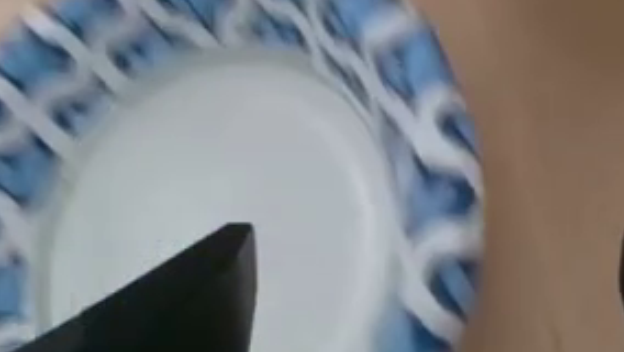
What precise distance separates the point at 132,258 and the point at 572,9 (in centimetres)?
15.9

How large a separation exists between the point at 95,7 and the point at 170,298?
0.18m

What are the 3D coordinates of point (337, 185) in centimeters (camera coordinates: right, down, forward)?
(0.8, 0.3, 21.2)

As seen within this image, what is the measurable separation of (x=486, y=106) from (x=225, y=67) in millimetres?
92

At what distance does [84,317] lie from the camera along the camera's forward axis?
0.243 ft

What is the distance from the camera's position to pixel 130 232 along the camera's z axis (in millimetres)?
242

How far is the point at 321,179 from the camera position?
21.6 centimetres

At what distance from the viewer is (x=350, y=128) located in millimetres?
212

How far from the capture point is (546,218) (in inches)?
7.35

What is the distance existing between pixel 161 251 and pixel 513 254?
113mm

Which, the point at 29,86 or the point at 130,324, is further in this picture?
the point at 29,86

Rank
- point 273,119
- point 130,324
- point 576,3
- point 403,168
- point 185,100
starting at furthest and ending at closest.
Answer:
point 185,100, point 273,119, point 576,3, point 403,168, point 130,324

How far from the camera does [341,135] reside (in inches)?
8.43

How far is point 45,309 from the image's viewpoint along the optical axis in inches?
9.24

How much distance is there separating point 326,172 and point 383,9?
0.179 ft

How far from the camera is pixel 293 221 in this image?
0.715 ft

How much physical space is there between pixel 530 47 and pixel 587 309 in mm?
79

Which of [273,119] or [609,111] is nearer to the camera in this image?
[609,111]

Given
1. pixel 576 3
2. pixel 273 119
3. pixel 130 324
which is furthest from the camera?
pixel 273 119

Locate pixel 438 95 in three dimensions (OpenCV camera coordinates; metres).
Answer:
(0.031, -0.020, 0.170)

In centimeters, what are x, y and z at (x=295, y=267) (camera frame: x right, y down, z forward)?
(-0.4, 2.7, 21.3)

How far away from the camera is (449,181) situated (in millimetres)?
161

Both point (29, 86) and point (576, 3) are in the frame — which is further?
point (29, 86)
